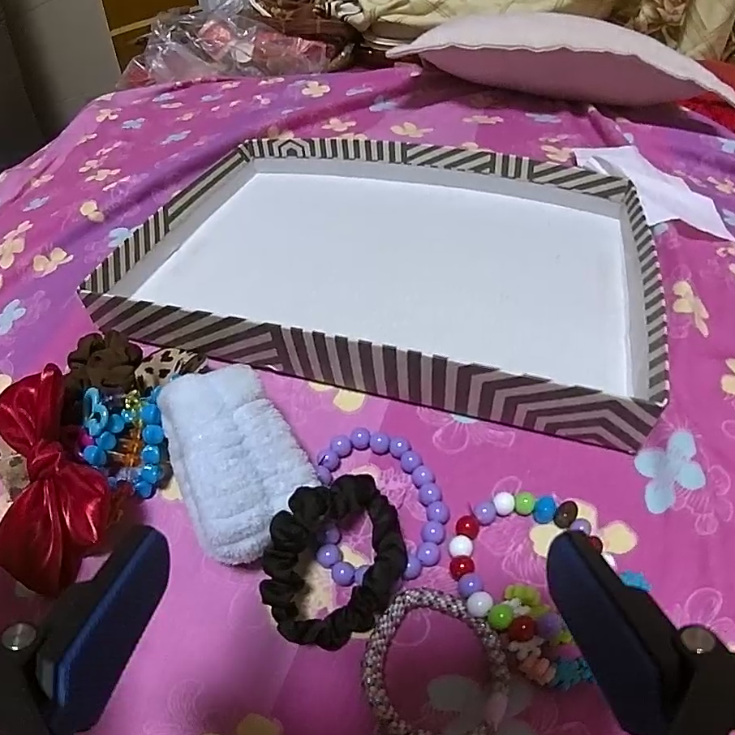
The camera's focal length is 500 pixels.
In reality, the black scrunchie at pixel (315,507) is 5.5 centimeters wide.
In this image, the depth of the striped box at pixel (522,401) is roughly 20.7 centimeters.
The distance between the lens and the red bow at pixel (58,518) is 18.7 centimeters.
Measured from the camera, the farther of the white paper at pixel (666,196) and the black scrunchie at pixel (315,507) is the white paper.
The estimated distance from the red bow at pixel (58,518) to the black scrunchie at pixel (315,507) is 11.8 centimeters.
